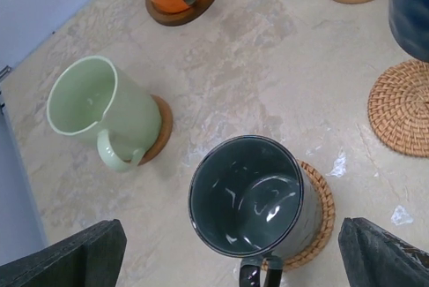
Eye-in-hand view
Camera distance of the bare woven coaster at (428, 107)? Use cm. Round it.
33
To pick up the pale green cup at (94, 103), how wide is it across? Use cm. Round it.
8
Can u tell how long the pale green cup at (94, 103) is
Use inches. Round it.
5
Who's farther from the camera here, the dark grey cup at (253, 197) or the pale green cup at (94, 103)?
pale green cup
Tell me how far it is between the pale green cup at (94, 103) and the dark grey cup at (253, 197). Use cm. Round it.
21
